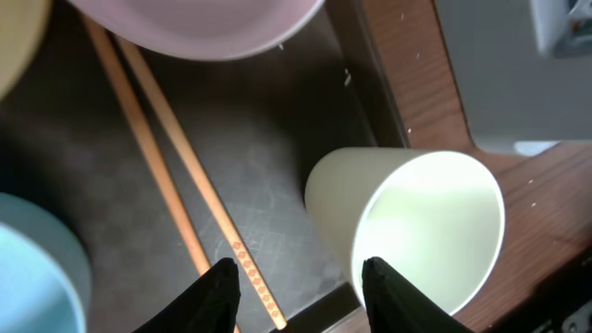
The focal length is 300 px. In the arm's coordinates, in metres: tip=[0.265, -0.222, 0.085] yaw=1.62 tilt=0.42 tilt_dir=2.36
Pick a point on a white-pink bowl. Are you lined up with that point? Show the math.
White-pink bowl: at (190, 29)
Spot straight below the gripper: (249, 196)
Gap right in the picture ~ -0.030 m
Gap up in the picture ~ 0.091 m
Picture right, in the arm's axes = (cos(yaw), sin(yaw)) = (cos(1.62), sin(1.62)) = (-0.049, 0.999)
Picture up, in the arm's axes = (-sin(yaw), cos(yaw)) = (-0.999, -0.049)
Move = gap right * picture right + gap up * picture up = -0.030 * (-0.049, 0.999) + 0.091 * (-0.999, -0.049) = (-0.089, -0.034) m
New position = tip + move = (0.265, -0.222) + (-0.089, -0.034) = (0.176, -0.256) m
Distance to move = sqrt((-0.089)**2 + (-0.034)**2) = 0.095 m
Lined up (within 0.02 m)? 0.095 >= 0.02, so no
